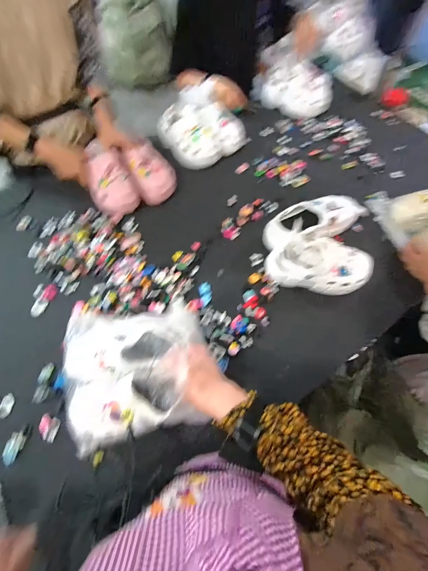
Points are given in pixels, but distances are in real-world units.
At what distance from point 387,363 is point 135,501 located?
80.3 centimetres

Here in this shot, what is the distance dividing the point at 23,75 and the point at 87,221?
372 mm

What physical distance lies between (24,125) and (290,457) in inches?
38.90

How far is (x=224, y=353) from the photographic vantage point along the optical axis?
61.1cm

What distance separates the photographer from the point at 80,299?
2.199 ft

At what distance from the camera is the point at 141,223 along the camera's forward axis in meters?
0.779

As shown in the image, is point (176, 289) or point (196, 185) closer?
point (176, 289)

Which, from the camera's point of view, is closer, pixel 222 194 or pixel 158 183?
pixel 158 183

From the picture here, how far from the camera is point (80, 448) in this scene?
497mm

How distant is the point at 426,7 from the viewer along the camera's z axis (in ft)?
4.938

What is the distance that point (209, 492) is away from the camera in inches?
13.09

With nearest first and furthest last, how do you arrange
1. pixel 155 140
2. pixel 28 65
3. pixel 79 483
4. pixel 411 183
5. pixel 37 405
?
pixel 79 483 → pixel 37 405 → pixel 28 65 → pixel 155 140 → pixel 411 183

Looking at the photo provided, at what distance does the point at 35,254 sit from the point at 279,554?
0.813 m

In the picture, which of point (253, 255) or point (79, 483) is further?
point (253, 255)

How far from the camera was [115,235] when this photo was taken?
2.440 feet

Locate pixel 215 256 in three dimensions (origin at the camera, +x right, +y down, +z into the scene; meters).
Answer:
(0.004, -0.084, 0.750)

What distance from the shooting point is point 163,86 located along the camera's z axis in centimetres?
233.3

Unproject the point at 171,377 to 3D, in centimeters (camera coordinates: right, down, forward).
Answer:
(-7.2, 15.3, 43.7)

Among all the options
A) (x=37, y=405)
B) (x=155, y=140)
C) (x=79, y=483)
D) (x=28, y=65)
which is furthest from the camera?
(x=155, y=140)

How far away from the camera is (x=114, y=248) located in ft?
2.392

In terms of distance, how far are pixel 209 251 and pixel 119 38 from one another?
238.3 centimetres

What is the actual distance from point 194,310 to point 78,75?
754 mm

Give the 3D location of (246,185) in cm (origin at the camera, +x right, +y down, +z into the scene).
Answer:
(11.2, -34.6, 91.2)
